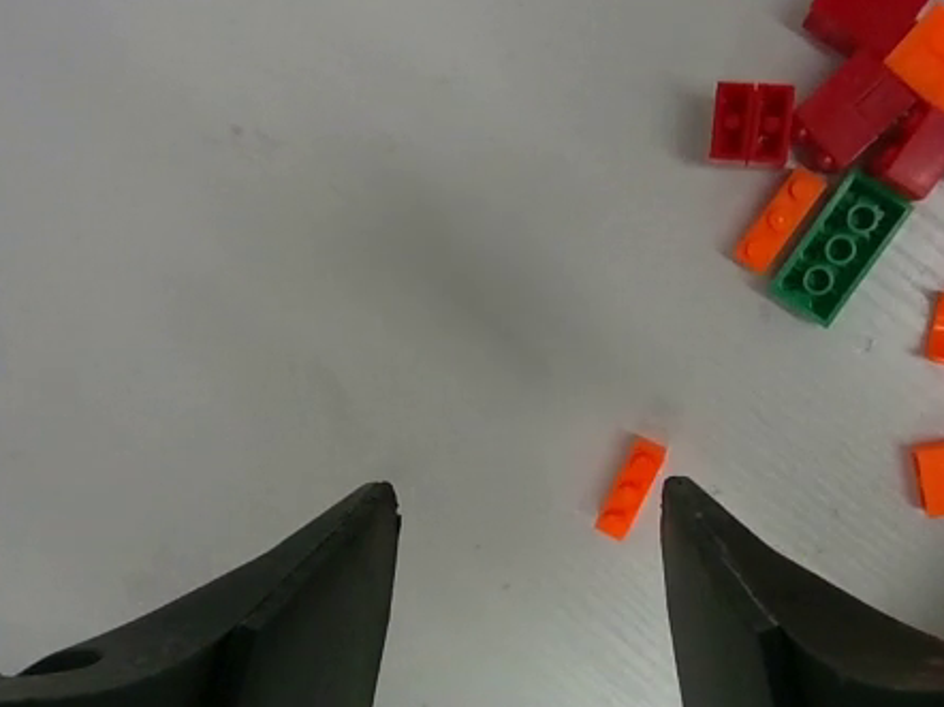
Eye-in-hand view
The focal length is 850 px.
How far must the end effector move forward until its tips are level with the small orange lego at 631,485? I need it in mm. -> In the gripper's forward direction, the gap from the tips to the small orange lego at 631,485 measures 31 mm.
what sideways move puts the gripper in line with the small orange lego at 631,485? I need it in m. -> Centering the tool tip on the small orange lego at 631,485 calls for a sideways translation of 0.023 m to the right.
